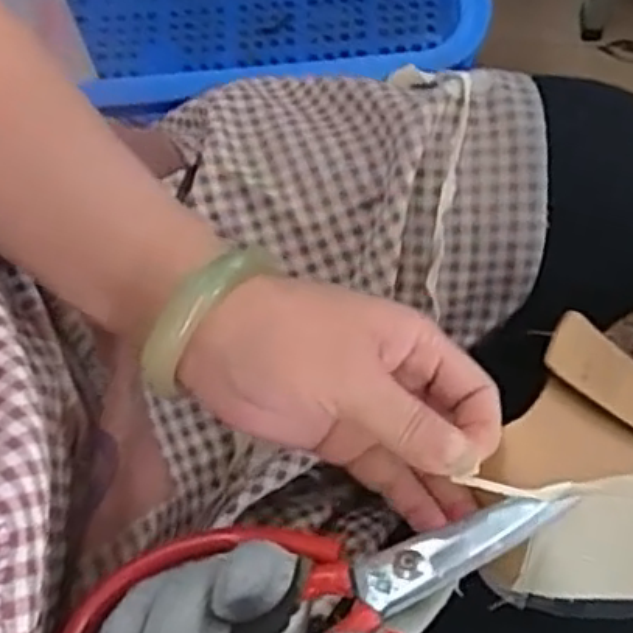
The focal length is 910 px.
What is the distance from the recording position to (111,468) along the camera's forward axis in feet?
1.25

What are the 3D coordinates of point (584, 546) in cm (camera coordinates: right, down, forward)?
(10.2, 8.7, 34.0)

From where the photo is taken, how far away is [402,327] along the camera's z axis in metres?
0.34

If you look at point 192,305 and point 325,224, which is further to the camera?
point 325,224

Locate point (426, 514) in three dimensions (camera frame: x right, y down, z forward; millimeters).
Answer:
(44, 78, 358)

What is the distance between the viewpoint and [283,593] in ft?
1.04

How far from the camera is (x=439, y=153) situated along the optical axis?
0.43 meters

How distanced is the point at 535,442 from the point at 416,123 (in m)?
0.16

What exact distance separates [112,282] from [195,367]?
4.6 cm

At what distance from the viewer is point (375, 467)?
0.36 meters

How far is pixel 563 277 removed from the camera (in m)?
0.51

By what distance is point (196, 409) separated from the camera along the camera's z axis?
1.431ft

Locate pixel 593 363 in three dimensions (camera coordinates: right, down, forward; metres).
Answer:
(0.121, 0.020, 0.388)

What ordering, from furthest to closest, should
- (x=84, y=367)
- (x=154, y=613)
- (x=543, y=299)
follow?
(x=543, y=299) > (x=84, y=367) > (x=154, y=613)

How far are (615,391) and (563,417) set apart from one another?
0.03m

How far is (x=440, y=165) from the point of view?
1.407ft

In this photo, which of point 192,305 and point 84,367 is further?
point 84,367

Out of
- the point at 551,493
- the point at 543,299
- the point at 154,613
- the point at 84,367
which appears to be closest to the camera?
the point at 154,613

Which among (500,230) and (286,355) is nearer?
(286,355)

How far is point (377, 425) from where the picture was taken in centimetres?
32.7

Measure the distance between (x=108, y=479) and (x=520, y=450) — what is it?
0.17m

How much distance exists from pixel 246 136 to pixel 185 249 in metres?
0.14

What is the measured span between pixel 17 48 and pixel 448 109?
19.0 centimetres
